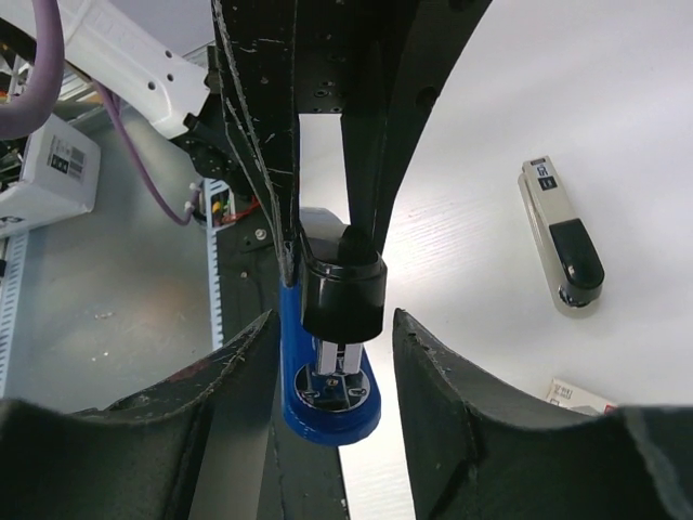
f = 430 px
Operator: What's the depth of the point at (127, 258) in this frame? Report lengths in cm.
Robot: 58.5
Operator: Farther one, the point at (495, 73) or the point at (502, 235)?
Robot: point at (495, 73)
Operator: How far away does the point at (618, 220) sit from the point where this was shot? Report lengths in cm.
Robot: 38.7
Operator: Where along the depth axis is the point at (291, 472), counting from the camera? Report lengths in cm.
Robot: 40.6
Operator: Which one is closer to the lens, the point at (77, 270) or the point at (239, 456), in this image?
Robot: point at (239, 456)
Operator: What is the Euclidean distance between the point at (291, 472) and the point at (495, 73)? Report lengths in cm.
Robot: 48.6
